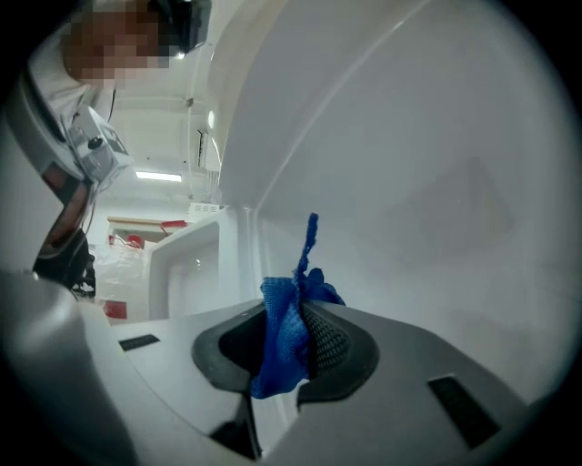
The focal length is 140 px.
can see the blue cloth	true
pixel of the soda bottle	not in this picture
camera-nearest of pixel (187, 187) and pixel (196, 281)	pixel (196, 281)
